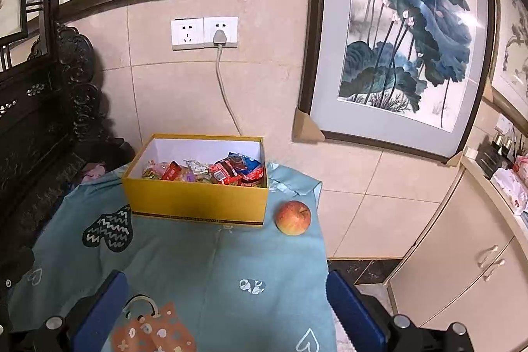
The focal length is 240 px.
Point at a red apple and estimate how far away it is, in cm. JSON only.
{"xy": [293, 218], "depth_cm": 50.2}
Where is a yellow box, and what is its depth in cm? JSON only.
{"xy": [198, 201], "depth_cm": 51.9}
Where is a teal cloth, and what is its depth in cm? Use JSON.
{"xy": [231, 261], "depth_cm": 49.1}
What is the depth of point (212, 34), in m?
0.495
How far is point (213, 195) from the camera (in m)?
0.505
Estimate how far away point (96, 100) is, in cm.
55.0
